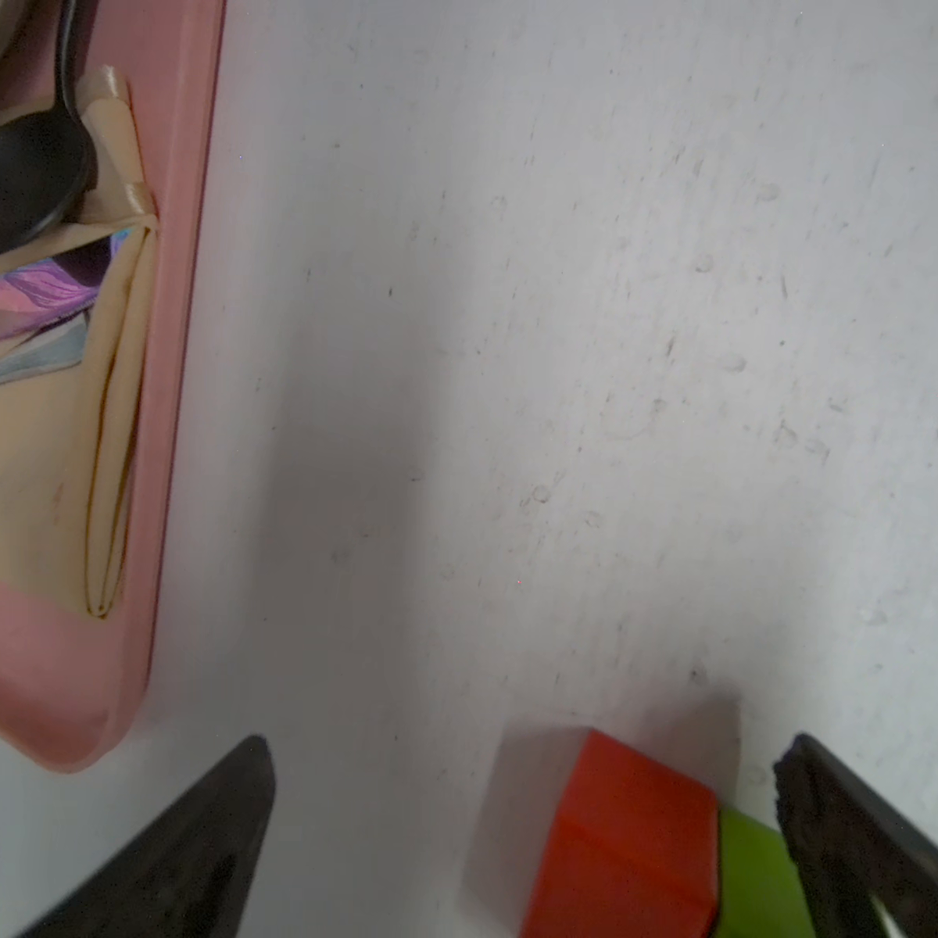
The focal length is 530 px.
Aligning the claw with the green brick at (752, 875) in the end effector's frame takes 40 mm to the right and 15 mm down.
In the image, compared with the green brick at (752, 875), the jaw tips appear higher.
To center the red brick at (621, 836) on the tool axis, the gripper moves 17 mm to the right and 11 mm down.
